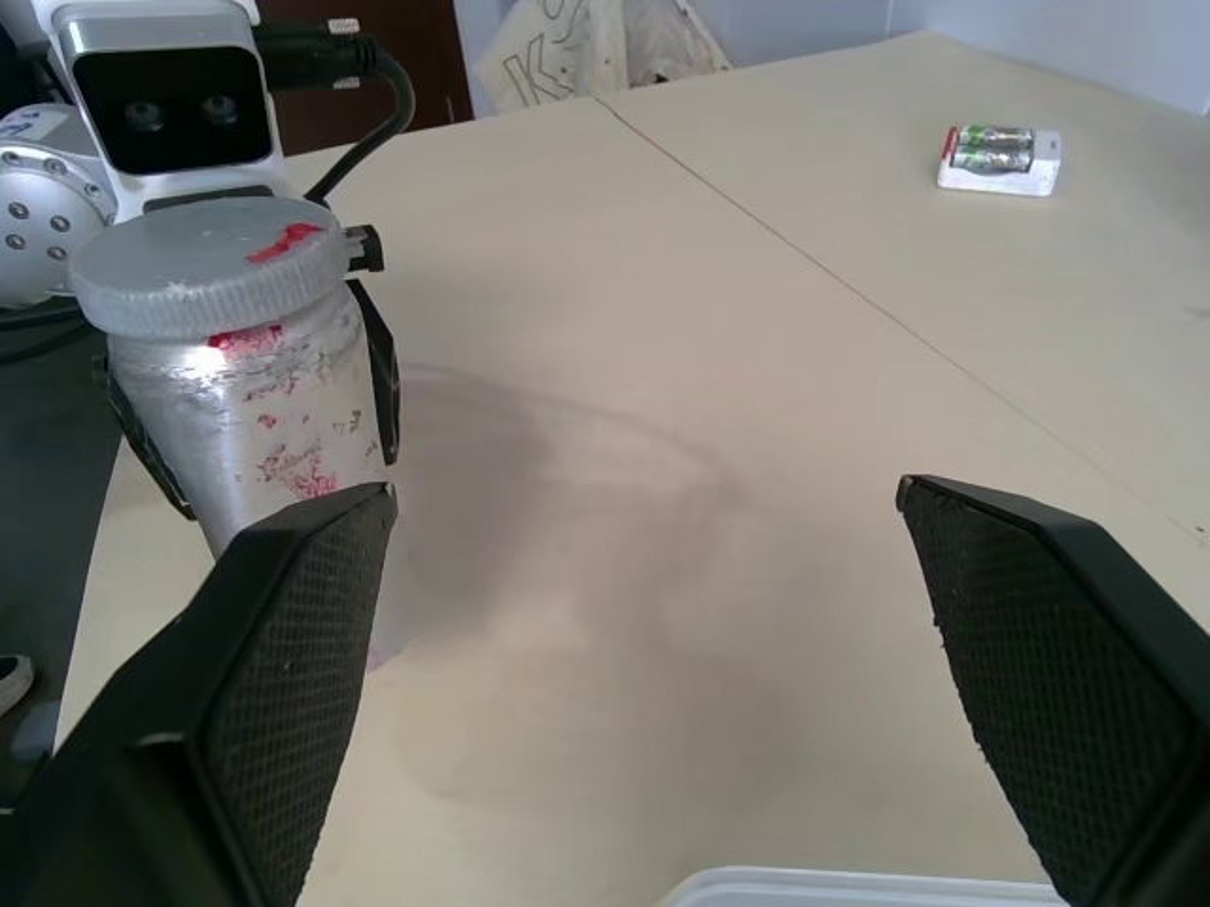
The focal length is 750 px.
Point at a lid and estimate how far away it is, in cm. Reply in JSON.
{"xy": [199, 269], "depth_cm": 15.0}
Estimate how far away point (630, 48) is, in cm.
122.0
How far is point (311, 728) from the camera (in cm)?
7.1
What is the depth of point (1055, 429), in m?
0.320
